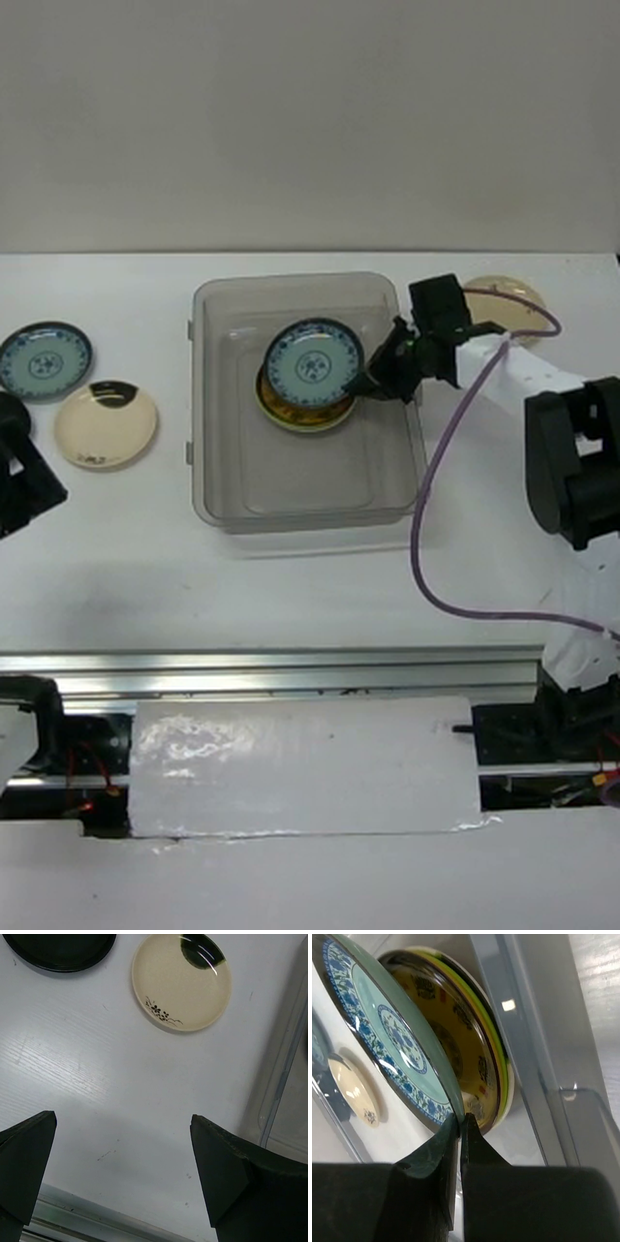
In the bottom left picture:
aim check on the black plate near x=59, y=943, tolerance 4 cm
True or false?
False.

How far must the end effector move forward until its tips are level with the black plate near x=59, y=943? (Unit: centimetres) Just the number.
27.3

